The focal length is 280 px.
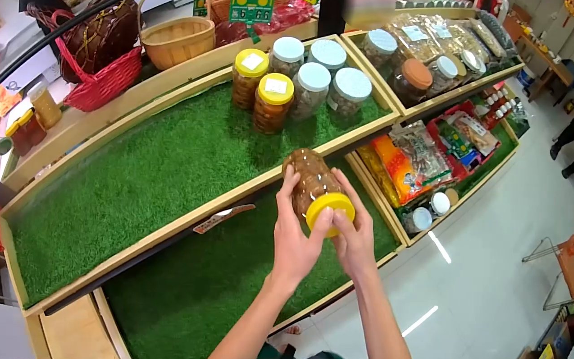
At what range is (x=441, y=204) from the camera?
0.957 meters

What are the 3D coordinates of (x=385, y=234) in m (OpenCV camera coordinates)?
(0.385, 0.204, 1.018)

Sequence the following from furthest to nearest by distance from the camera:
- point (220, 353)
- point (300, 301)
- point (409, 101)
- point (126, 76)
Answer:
point (300, 301)
point (409, 101)
point (126, 76)
point (220, 353)

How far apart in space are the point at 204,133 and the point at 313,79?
29.5cm

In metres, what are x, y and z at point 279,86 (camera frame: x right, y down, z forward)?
(-0.014, -0.188, 0.538)

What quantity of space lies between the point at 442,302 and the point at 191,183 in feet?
6.245

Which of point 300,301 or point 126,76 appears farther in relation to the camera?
point 300,301

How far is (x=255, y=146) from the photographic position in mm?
683

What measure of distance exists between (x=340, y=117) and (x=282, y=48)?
25.3 cm

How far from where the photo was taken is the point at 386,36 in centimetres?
73.5

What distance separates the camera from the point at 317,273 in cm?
91.8

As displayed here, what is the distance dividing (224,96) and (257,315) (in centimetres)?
55.2

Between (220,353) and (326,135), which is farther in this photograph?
(326,135)

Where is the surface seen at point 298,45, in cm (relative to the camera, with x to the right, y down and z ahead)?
(2.9, -30.9, 58.7)

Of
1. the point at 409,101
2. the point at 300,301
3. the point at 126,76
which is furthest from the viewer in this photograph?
the point at 300,301

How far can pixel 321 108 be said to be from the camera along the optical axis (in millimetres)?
721

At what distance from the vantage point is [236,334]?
0.371 m

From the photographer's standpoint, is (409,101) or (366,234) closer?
(366,234)

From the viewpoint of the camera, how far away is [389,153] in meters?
1.051

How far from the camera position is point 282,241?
0.393 m

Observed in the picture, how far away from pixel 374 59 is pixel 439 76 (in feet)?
0.681

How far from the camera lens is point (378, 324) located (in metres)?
0.377

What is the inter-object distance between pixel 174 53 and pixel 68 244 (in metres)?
0.588
